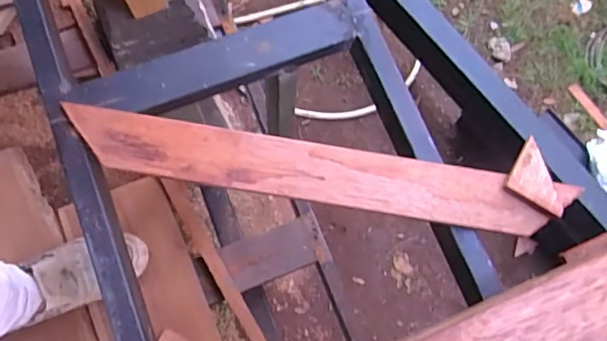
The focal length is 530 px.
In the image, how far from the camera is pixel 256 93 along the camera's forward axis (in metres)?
1.079

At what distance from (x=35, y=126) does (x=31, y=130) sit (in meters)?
0.018

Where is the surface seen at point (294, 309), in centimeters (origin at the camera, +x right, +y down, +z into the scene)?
(-2.8, 42.6, 163.3)

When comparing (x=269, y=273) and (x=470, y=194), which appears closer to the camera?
(x=470, y=194)

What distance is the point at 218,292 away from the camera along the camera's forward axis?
951 millimetres

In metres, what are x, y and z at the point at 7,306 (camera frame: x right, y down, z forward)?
(-0.435, 0.199, 0.786)

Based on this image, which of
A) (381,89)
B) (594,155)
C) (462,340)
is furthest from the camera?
(594,155)

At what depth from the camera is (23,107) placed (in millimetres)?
1852

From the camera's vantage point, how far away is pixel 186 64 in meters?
0.623

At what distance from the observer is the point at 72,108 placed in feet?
1.966

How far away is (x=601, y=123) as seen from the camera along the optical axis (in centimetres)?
166.9

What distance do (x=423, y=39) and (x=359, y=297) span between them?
801 millimetres

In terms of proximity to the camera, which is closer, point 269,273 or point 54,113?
point 54,113

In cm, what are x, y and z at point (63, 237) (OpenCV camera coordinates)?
(-42.9, 12.0, 95.4)

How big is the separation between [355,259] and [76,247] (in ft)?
3.182

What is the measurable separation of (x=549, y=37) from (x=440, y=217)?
4.889 feet

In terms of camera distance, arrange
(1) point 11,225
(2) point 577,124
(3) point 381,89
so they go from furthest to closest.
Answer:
1. (2) point 577,124
2. (1) point 11,225
3. (3) point 381,89

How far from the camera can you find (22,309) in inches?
32.25

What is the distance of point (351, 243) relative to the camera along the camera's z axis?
1711 millimetres

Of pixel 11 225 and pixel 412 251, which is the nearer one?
pixel 11 225

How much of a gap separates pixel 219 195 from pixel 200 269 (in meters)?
0.185

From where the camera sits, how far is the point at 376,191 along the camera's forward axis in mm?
578

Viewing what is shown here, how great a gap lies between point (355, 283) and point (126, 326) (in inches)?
46.24
